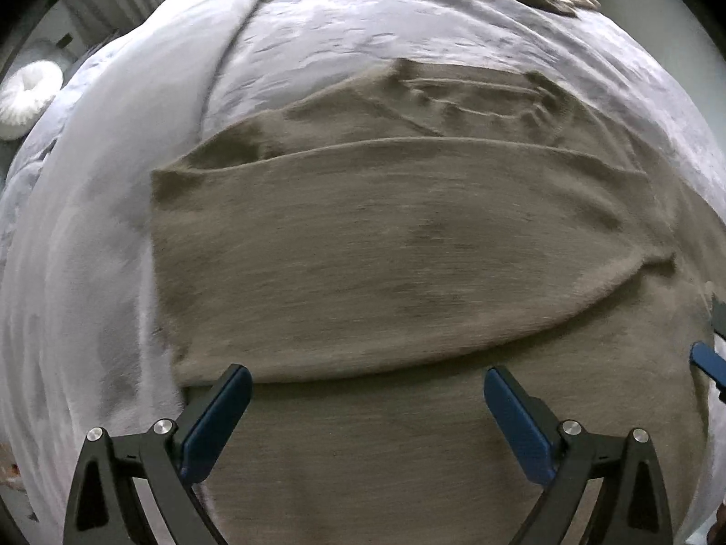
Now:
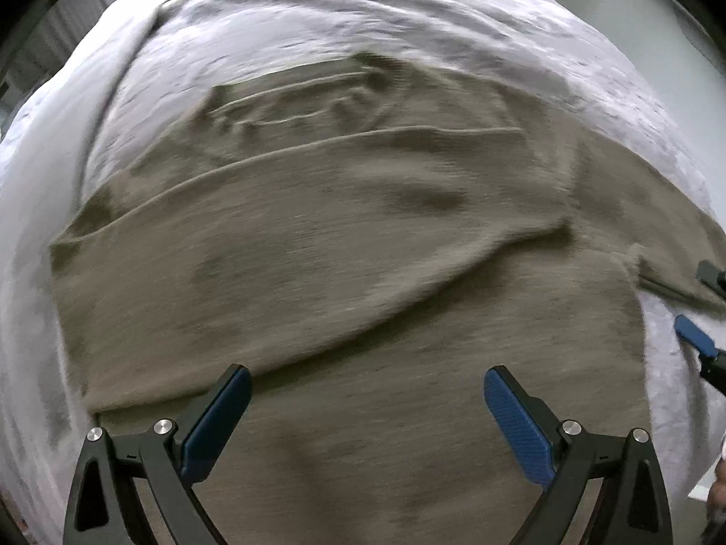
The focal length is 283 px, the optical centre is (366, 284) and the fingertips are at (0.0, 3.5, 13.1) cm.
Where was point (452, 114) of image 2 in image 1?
[604, 149]
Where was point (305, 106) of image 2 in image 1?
[496, 107]
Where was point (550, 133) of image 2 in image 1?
[660, 180]
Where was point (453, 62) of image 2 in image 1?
[593, 101]
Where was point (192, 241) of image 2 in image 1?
[404, 201]
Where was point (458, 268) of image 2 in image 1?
[624, 276]
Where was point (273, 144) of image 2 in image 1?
[477, 132]
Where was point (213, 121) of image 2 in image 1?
[408, 90]
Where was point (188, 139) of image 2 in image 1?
[377, 98]
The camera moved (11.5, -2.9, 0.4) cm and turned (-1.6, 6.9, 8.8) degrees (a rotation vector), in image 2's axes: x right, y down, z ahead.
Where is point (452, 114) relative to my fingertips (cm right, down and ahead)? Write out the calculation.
Same point in image 1: (604, 149)
Lens distortion: too large to triangulate
Estimated depth ≈ 19.2 cm
Right of the camera ≈ 7.0 cm
Down from the camera ≈ -13.8 cm
From the fingertips = (right, down, depth) − fingertips = (7.0, -13.8, 19.2) − (0.0, 3.5, 13.1) = (7.0, -17.3, 6.1) cm
If I closed now, would that point be between the fingertips? no
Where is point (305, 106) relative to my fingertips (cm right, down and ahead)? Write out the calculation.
Same point in image 1: (496, 107)
Lens distortion: too large to triangulate
Estimated depth ≈ 18.8 cm
Right of the camera ≈ -4.8 cm
Down from the camera ≈ -14.0 cm
From the fingertips = (right, down, depth) − fingertips = (-4.8, -14.0, 18.8) − (0.0, 3.5, 13.1) = (-4.8, -17.5, 5.7) cm
If I closed now, would that point be between the fingertips? no
